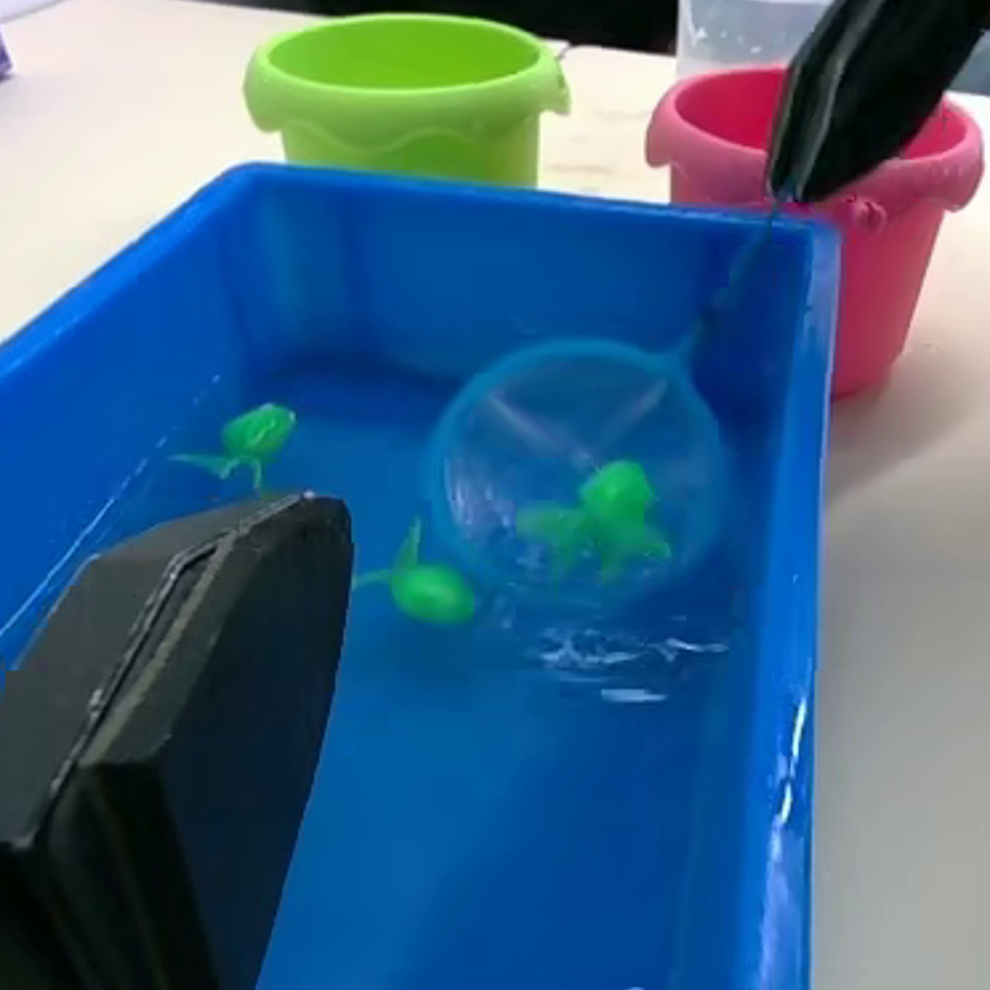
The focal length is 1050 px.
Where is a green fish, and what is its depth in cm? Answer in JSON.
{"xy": [256, 437], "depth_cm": 30.4}
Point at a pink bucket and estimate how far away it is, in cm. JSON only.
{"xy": [706, 161], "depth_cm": 30.2}
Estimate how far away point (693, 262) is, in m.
0.292
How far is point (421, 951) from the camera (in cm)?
19.2
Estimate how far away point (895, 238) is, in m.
0.301
